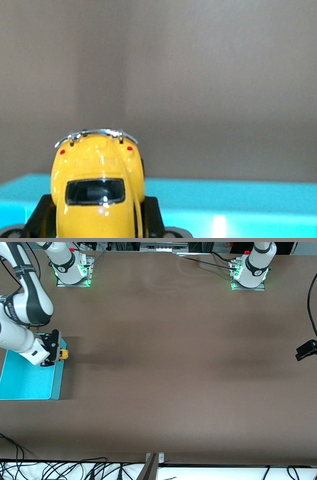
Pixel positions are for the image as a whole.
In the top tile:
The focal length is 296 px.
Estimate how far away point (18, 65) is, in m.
0.31
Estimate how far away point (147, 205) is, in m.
0.14
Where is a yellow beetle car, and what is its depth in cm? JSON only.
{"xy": [97, 215], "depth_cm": 12.9}
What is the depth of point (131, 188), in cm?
13.8
